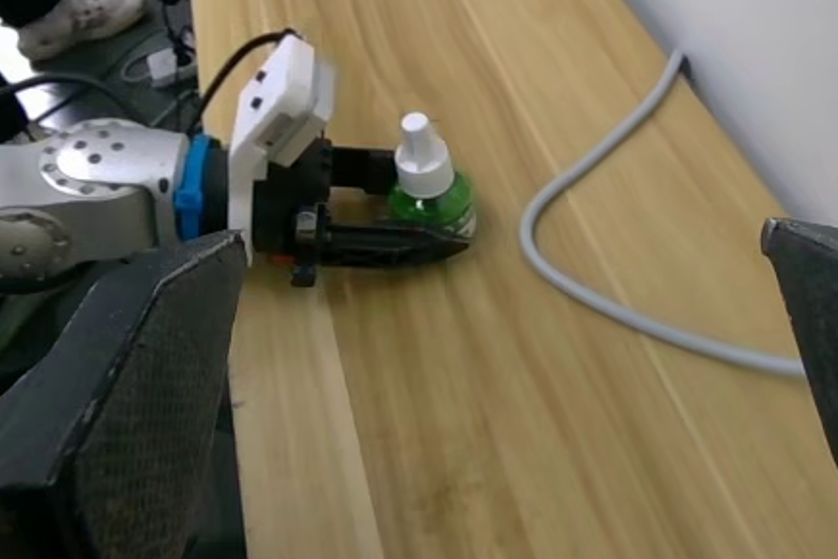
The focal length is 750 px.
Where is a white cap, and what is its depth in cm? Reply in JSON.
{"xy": [426, 166], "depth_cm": 37.1}
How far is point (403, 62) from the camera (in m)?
0.511
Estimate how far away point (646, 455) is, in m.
0.317
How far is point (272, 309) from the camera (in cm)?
39.5
